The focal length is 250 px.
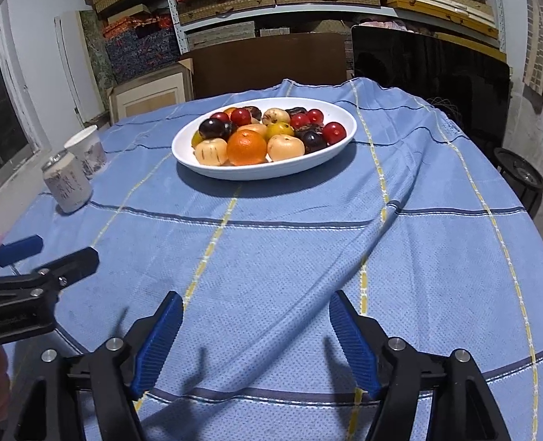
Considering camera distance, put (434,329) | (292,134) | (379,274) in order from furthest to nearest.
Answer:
(292,134), (379,274), (434,329)

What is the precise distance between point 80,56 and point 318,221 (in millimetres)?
1772

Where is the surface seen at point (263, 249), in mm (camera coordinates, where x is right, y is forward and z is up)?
(-7, 208, -24)

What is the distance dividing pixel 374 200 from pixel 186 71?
1.336 m

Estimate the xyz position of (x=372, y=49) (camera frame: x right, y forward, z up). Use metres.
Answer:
(1.141, 2.086, 1.883)

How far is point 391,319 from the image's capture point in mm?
146

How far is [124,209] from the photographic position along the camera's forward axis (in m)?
0.277

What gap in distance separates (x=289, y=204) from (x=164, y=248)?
129mm

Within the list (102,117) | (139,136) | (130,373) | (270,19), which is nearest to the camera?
(130,373)

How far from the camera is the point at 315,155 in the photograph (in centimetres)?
24.1

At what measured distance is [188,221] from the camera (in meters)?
0.244

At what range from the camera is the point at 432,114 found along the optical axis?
1.188ft

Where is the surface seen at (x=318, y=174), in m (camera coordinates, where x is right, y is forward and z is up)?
(0.055, 0.278, 0.052)

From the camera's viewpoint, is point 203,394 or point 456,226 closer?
point 203,394

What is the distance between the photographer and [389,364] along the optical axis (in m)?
0.065

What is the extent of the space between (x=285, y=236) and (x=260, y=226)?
0.026 m

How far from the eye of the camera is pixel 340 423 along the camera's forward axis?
102 millimetres

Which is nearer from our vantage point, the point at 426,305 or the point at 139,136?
the point at 426,305

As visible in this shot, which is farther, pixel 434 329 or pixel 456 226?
pixel 456 226

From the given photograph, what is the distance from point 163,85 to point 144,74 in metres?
0.214

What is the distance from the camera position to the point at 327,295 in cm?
16.0

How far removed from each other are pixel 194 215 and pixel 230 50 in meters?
1.241

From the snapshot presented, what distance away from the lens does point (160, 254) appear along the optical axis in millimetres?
215
